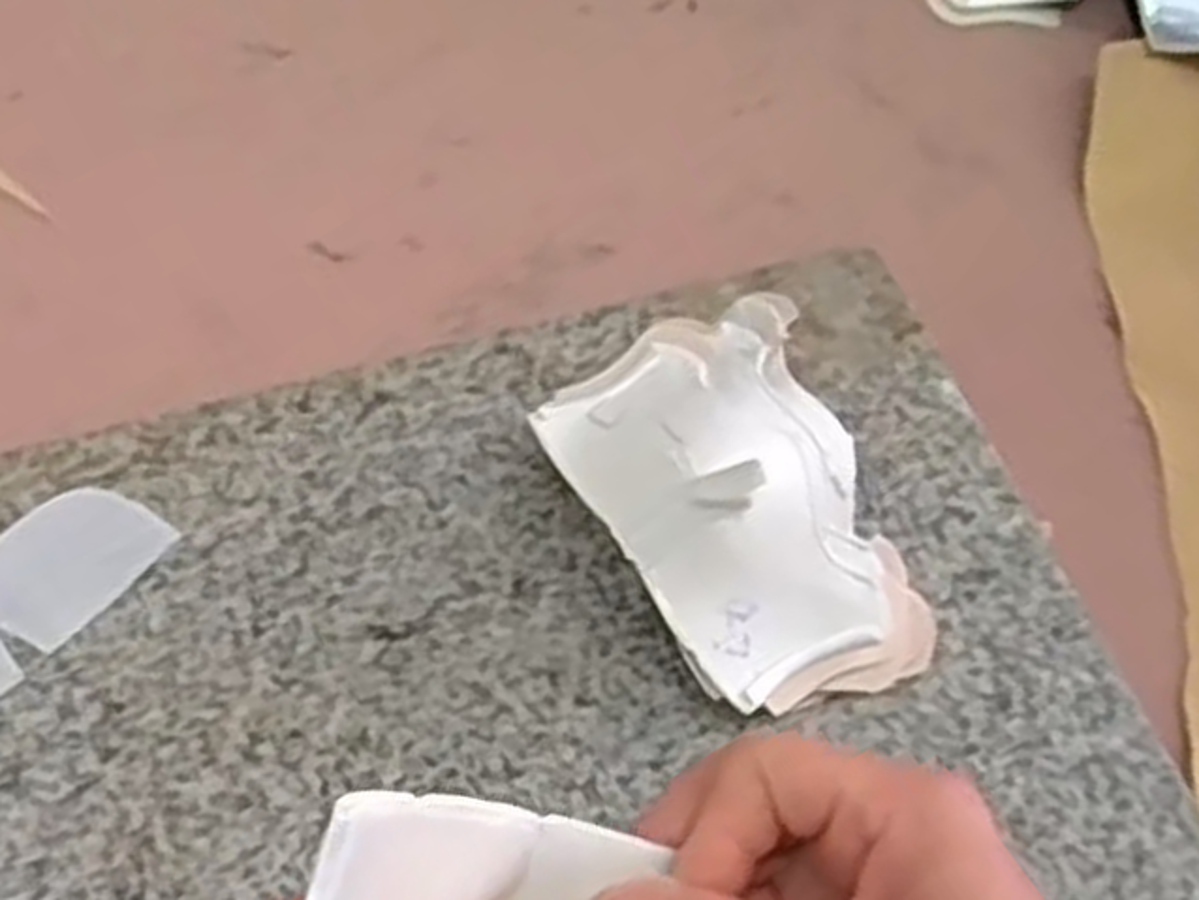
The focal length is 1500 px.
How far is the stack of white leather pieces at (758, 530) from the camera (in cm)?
43.1
